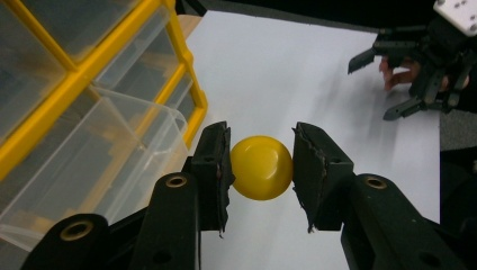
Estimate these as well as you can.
For this image, determine the depth of the yellow ball. (Unit: cm) Tell me briefly. Answer: Around 8.9 cm.
Would you mind estimating how wide the yellow ball is? (Unit: cm) Answer in a sentence. Answer: My estimate is 2.3 cm.
